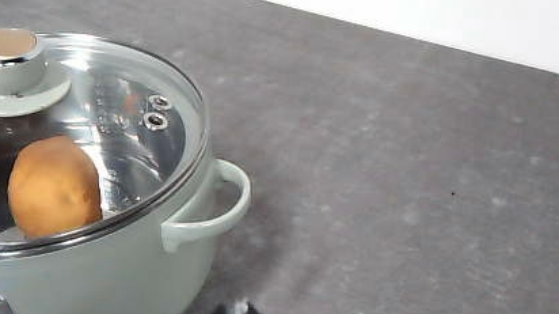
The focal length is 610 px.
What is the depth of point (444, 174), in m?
0.59
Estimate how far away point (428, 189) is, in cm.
57.1
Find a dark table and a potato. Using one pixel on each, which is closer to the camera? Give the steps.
Dark table: at (441, 205), depth ≈ 55.4 cm
Potato: at (54, 188), depth ≈ 40.7 cm
Depths: 40.7 < 55.4
Closer to the camera: potato
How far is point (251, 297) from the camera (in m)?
0.47
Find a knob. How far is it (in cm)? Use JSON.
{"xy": [4, 59], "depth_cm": 35.7}
